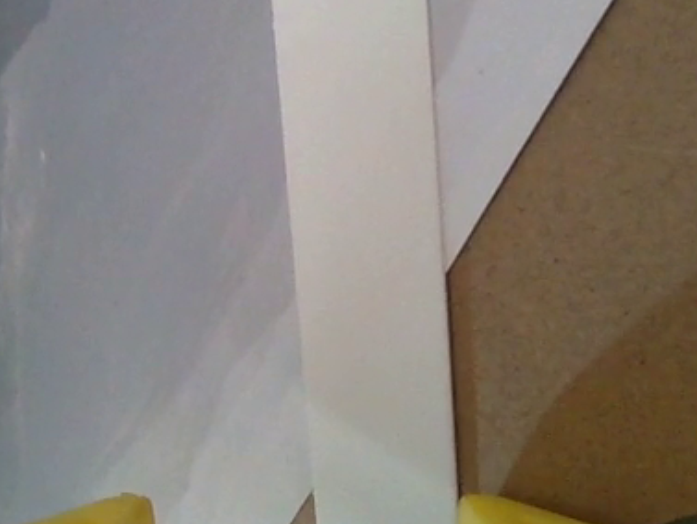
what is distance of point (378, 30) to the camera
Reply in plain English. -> From the lens, point (378, 30) is about 0.090 m away.
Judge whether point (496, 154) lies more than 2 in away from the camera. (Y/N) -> Y
